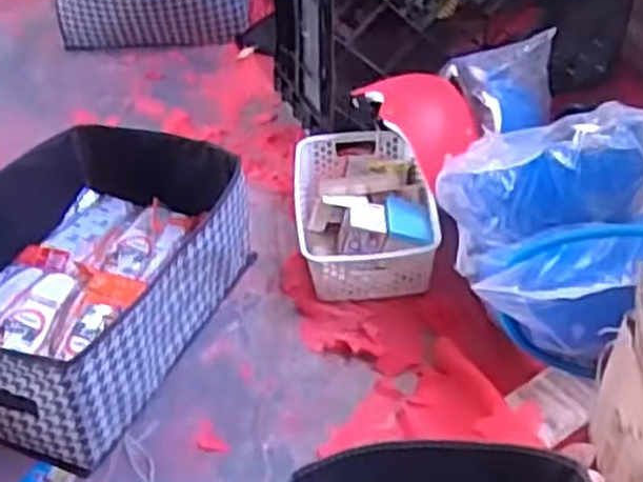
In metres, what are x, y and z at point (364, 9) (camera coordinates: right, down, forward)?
(0.067, -0.356, 1.292)

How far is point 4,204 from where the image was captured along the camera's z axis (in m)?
1.160

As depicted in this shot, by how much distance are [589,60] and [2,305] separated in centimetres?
113.7

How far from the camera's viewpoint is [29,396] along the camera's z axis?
0.929m

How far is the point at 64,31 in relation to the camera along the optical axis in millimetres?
1740

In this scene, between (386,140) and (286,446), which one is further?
(386,140)

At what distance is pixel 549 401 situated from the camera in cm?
107.5

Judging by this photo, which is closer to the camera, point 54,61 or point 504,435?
point 504,435

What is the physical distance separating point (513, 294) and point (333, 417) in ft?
0.916

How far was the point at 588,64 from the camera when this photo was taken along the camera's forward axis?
1.610 m

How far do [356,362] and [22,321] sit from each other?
44.4 centimetres

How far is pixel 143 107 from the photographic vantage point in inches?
63.31

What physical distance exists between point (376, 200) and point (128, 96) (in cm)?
66.0

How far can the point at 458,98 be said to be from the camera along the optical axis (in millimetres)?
1280

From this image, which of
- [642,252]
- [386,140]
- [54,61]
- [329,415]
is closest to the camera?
[642,252]

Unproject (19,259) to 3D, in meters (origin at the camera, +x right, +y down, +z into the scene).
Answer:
(-0.433, 0.027, 1.189)

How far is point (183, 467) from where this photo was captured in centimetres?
100.8

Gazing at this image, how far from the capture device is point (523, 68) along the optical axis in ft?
4.185

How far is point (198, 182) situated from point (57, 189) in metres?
0.216

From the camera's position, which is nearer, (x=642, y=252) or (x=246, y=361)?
(x=642, y=252)

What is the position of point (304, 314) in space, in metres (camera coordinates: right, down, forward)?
(-0.024, 0.103, 1.191)

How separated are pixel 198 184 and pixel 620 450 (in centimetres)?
66.5

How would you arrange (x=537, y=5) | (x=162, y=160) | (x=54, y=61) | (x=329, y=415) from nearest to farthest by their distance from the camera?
(x=329, y=415), (x=162, y=160), (x=537, y=5), (x=54, y=61)
